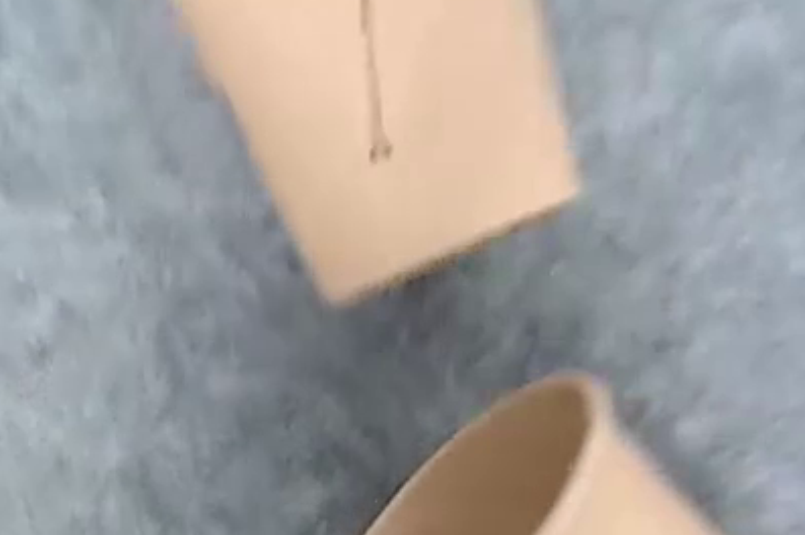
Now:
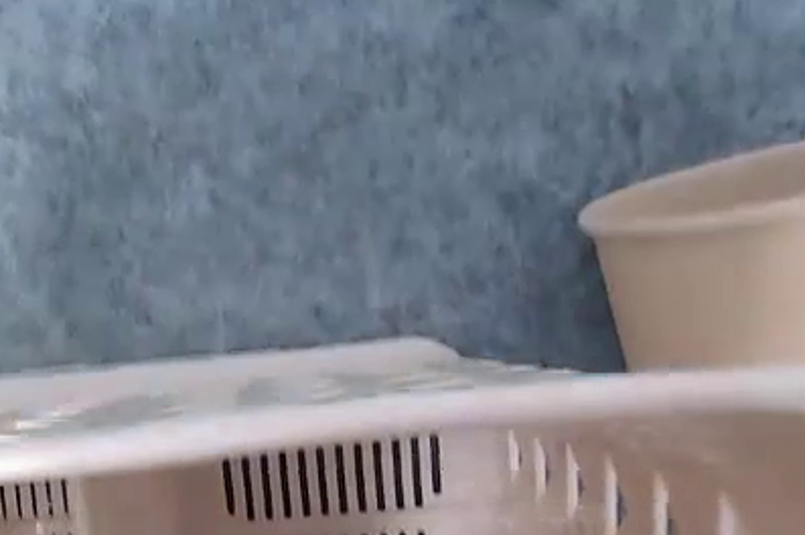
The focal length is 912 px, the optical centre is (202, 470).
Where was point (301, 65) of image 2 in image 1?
out of view
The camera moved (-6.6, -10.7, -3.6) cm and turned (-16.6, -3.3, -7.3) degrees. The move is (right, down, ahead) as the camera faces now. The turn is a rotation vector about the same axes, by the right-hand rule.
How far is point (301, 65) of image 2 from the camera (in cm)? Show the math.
In image 1: out of view, so can't triangulate
Depth by eye ≈ 21.0 cm
